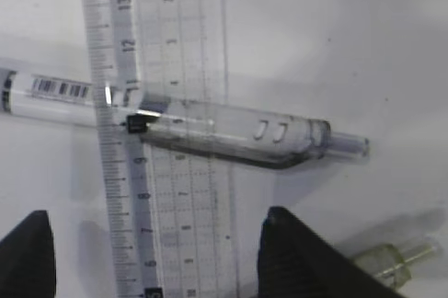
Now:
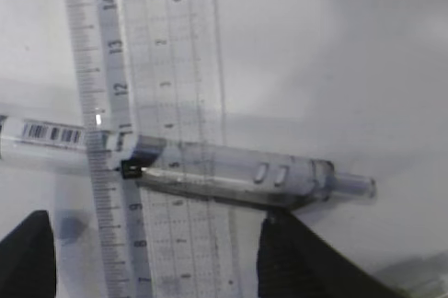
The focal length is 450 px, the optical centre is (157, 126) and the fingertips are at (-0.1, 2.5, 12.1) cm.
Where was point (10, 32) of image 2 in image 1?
out of view
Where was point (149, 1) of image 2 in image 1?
out of view
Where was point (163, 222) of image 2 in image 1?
[166, 176]
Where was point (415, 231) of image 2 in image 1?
[405, 190]
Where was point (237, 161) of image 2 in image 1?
[238, 118]
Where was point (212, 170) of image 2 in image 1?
[213, 127]
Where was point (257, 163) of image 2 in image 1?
[257, 120]
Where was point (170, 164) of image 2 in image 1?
[174, 120]
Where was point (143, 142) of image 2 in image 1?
[148, 98]
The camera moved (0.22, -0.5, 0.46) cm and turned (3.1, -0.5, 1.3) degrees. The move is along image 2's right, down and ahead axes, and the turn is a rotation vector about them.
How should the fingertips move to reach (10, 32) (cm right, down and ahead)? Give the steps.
Same point in image 1: out of view, so can't triangulate
Depth by eye ≈ 11.8 cm
Right of the camera = (x - centre x) × depth / focal length = (10 - 157) × 11.8 / 450 = -3.9 cm
Down from the camera = (y - centre y) × depth / focal length = (32 - 126) × 11.8 / 450 = -2.5 cm
Offset = (right, down, depth) - fingertips = (-3.9, -2.5, 11.8) - (-0.1, 2.5, 12.1) = (-3.8, -5.0, -0.3) cm
Would closing now pinch that exact spot? no
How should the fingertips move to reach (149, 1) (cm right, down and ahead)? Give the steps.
Same point in image 1: out of view, so can't triangulate
Depth by eye ≈ 11.4 cm
Right of the camera = (x - centre x) × depth / focal length = (149 - 157) × 11.4 / 450 = -0.2 cm
Down from the camera = (y - centre y) × depth / focal length = (1 - 126) × 11.4 / 450 = -3.2 cm
Offset = (right, down, depth) - fingertips = (-0.2, -3.2, 11.4) - (-0.1, 2.5, 12.1) = (-0.1, -5.7, -0.7) cm
Would closing now pinch that exact spot? no
